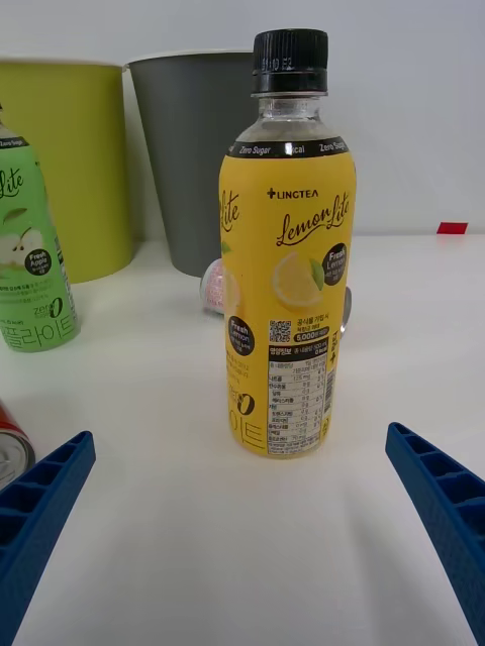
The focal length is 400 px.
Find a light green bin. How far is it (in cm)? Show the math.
Location: (71, 163)
Opposite edges: (57, 61), (79, 281)
Size in the image = sqrt((79 - 57)^2 + (281 - 61)^2) = 221 px
Real size: about 22.7 cm
Distance = focal length * real size / size in the image = 400 * 22.7 / 221 = 41.1 cm
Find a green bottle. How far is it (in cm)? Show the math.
Location: (30, 273)
Opposite edges: (38, 162), (38, 351)
Size in the image = 351 - 162 = 189 px
Real size: about 15.5 cm
Distance = focal length * real size / size in the image = 400 * 15.5 / 189 = 32.8 cm
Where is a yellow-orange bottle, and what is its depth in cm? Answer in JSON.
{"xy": [288, 292], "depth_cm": 17.7}
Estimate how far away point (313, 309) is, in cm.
18.3
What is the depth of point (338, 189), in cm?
16.1
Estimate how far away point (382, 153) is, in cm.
56.2
